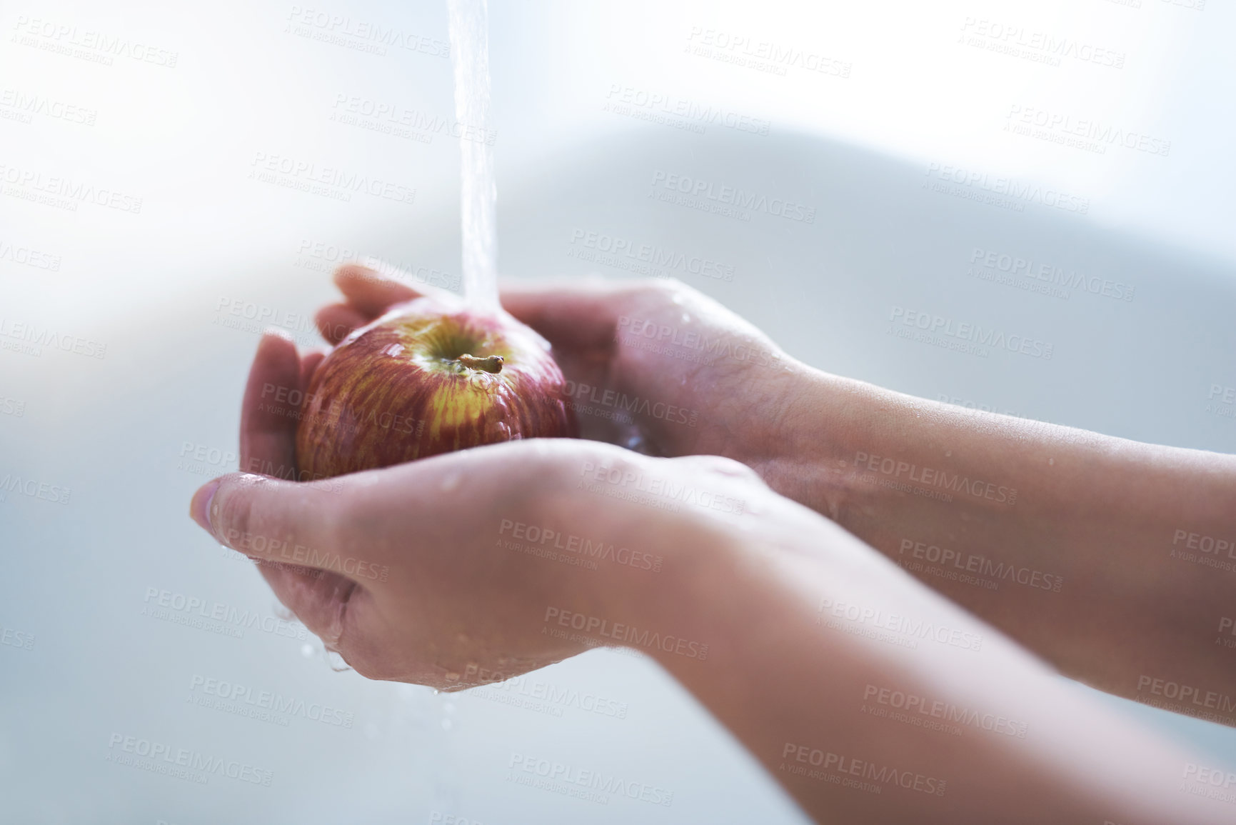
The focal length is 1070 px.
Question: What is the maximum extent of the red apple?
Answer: approximately 70 mm

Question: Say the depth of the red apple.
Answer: approximately 282 mm

